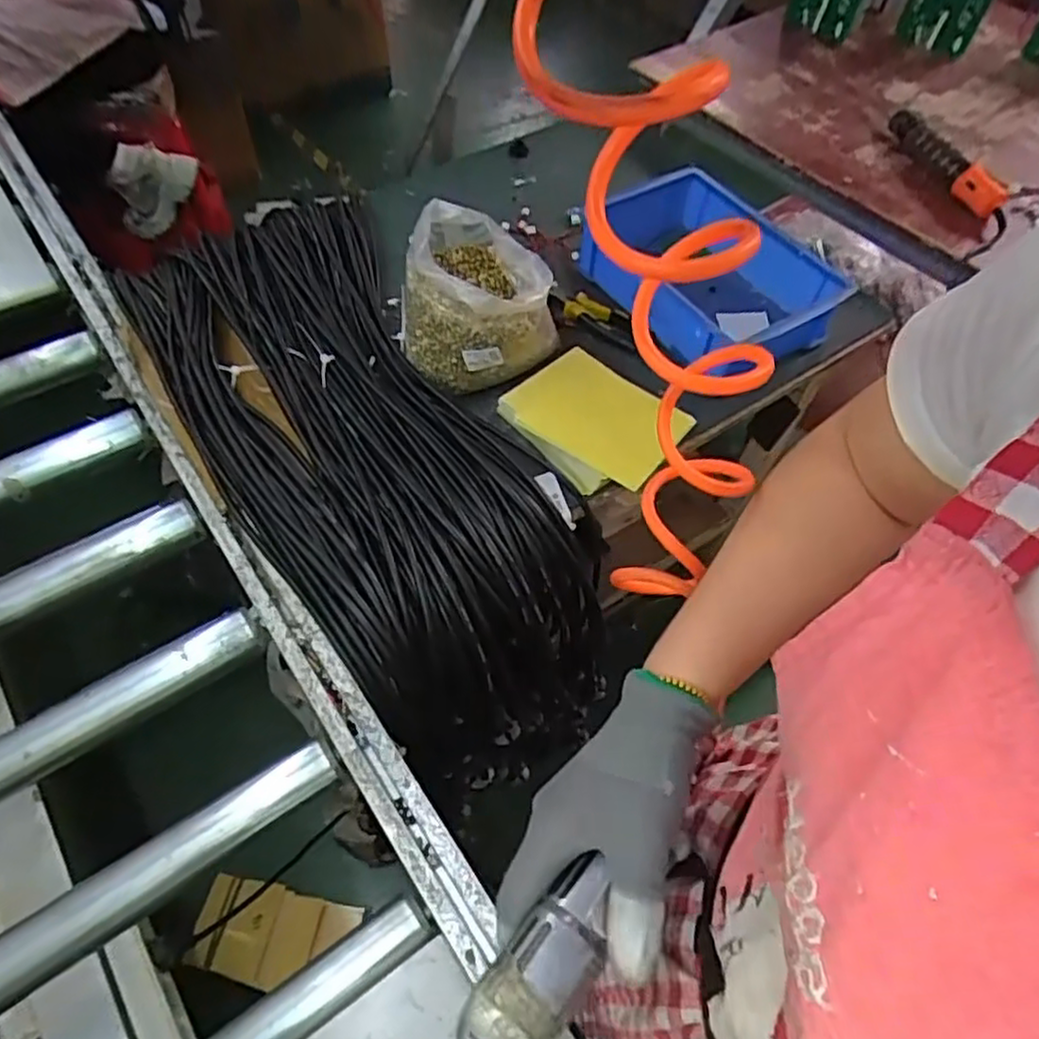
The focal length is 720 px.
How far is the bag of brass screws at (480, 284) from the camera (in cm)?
79.1
